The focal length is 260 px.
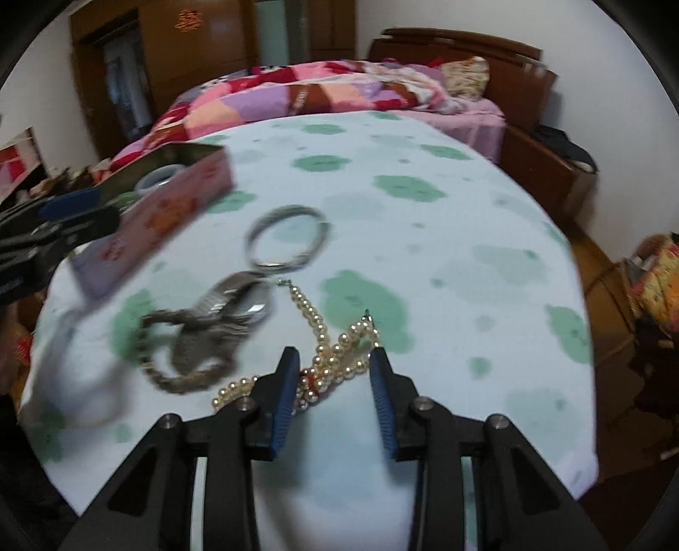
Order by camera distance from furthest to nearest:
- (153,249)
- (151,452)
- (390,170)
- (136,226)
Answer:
(390,170) → (153,249) → (136,226) → (151,452)

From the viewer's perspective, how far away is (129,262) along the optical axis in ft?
0.595

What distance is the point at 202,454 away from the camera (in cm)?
6.3

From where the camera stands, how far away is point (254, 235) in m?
0.201

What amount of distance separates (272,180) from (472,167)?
241 millimetres

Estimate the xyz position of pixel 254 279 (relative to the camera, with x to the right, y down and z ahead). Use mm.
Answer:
(-48, -6, 158)

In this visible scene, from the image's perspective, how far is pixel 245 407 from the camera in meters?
0.074

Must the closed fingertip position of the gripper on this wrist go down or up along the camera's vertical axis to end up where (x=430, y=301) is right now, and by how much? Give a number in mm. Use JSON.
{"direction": "up", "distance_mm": 29}

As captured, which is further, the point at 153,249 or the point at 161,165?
the point at 161,165

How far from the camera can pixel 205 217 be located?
225mm

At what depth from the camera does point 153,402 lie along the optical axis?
11.5 cm

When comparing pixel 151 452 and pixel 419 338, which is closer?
pixel 151 452

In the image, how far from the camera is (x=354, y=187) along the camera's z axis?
238 mm

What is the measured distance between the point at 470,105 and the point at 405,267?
153.6cm

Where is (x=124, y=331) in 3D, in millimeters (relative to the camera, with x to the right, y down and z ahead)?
(-150, 31, 144)

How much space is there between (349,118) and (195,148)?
0.833ft

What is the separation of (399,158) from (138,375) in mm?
330

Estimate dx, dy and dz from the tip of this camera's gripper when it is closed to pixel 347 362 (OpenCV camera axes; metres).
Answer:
(0.008, 0.001, 0.002)

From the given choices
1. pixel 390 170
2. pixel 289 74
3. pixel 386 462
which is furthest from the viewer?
pixel 289 74

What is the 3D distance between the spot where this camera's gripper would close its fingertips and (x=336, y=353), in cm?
0.5

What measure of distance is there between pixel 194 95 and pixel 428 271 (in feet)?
6.349

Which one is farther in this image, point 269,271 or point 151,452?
point 269,271

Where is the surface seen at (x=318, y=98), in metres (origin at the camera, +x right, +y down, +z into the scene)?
(-0.051, -0.754, 0.825)

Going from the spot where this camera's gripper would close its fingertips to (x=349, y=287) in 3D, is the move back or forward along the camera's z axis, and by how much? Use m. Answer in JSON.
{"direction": "forward", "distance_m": 0.035}

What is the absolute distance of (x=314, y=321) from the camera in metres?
0.149

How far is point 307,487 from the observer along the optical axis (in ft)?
0.294

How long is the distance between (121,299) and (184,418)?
124 millimetres
